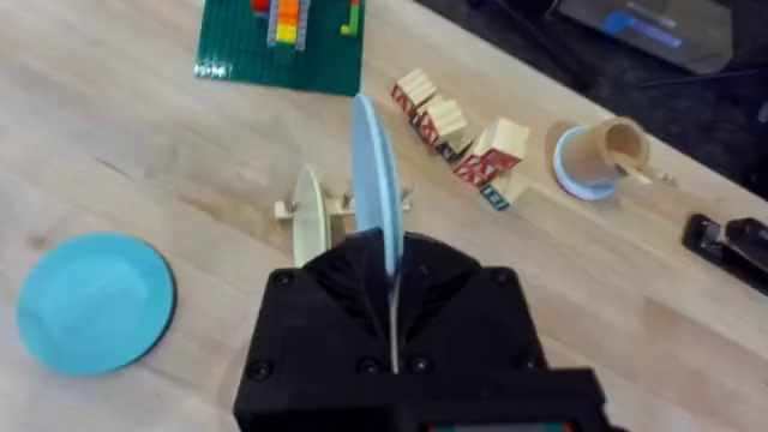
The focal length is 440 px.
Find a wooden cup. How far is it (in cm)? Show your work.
Position in the image: (615, 139)
Edge pixels: (593, 126), (616, 179)
Apparent span = sqrt((616 - 593)^2 + (179 - 126)^2) = 58 px
Real span ≈ 5.5 cm
Depth = focal length * real span / apparent span = 440 * 5.5 / 58 = 41.7 cm
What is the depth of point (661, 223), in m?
0.488
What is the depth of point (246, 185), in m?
0.410
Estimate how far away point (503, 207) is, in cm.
43.7
